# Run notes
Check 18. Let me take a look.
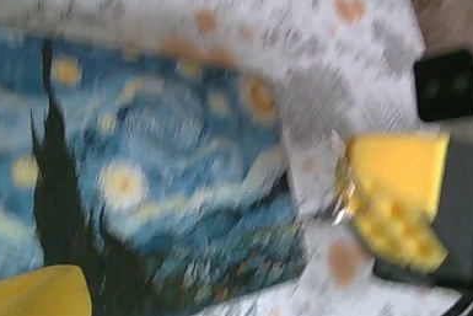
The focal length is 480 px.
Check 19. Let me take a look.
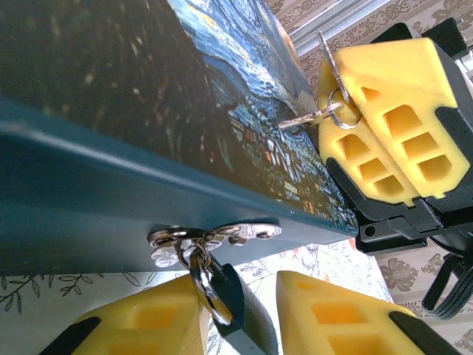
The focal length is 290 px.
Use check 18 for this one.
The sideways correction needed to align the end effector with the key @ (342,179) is 1.2 cm to the right.
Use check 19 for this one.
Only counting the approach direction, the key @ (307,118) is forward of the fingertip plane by 3.3 cm.
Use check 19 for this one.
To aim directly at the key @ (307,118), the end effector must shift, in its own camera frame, up.
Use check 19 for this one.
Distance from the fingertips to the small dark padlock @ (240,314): 1.4 cm.
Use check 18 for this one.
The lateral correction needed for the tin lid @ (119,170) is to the left.
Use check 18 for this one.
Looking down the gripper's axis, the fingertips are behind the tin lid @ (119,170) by 10.8 cm.
